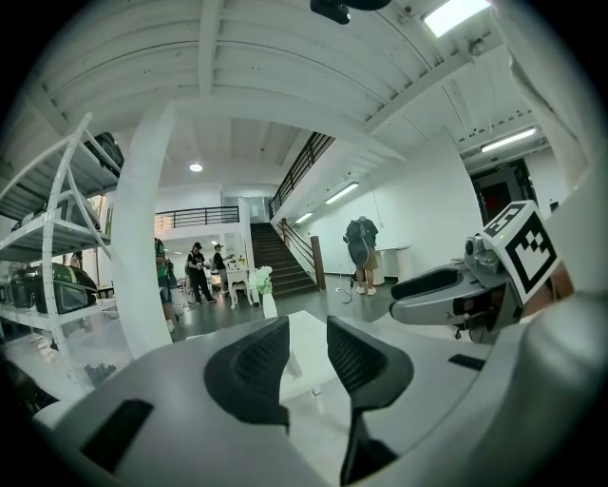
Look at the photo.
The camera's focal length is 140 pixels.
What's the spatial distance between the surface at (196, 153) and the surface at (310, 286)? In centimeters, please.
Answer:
661.1cm
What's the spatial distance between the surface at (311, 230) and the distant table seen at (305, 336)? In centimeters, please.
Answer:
503.9cm
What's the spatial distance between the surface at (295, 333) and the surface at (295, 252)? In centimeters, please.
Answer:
383.7cm
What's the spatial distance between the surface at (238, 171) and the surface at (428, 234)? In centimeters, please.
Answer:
717.7cm
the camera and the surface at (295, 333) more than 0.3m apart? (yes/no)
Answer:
yes
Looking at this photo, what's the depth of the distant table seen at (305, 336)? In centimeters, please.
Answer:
64.5cm
